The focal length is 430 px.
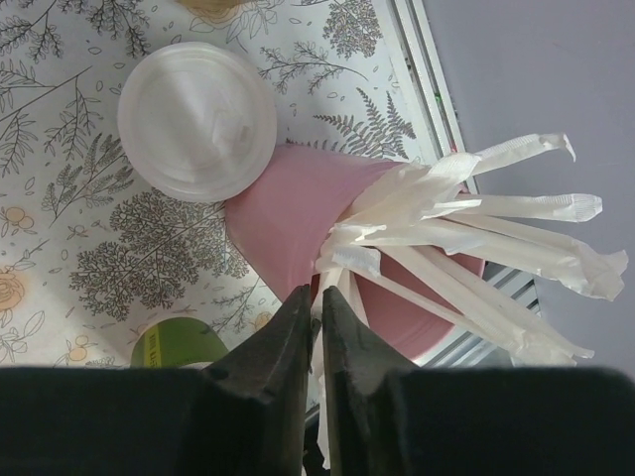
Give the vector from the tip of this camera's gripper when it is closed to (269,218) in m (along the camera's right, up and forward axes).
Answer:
(-0.027, 0.031, 0.092)

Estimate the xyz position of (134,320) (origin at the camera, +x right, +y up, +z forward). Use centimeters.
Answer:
(-13.6, -6.2, 31.7)

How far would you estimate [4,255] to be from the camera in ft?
0.891

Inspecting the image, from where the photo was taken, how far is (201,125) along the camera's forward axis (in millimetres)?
265

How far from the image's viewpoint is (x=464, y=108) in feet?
1.406

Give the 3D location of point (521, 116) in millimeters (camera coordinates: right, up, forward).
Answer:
(180, 107, 377)

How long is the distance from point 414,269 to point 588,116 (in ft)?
0.674

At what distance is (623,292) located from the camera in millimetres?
391

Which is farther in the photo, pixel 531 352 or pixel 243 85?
pixel 243 85

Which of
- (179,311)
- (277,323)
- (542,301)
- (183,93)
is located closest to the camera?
(277,323)

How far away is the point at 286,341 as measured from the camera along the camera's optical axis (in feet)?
0.309

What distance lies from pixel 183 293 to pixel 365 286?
14.6 centimetres

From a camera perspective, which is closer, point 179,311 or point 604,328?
point 179,311

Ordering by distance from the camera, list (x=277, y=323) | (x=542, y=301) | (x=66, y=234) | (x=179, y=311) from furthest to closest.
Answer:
1. (x=542, y=301)
2. (x=179, y=311)
3. (x=66, y=234)
4. (x=277, y=323)

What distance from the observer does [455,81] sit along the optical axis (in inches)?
16.41

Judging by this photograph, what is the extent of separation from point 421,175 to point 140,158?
181mm

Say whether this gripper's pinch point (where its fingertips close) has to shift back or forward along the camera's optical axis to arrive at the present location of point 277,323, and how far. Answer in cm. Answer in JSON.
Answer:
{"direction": "back", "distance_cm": 4.2}

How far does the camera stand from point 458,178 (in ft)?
0.414

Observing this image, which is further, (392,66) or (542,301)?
(542,301)

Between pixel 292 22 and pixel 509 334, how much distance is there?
252mm

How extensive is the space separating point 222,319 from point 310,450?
0.159m

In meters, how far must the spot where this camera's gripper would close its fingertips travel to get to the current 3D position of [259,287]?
0.210

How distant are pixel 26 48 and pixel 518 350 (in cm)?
31.8

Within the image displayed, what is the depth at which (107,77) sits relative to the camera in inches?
10.66

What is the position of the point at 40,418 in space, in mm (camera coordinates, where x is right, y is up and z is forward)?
(-21, -14, 32)

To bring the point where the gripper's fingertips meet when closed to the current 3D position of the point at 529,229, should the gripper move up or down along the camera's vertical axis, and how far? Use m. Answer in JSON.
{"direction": "up", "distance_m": 0.024}

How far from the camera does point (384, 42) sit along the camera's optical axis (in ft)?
1.133
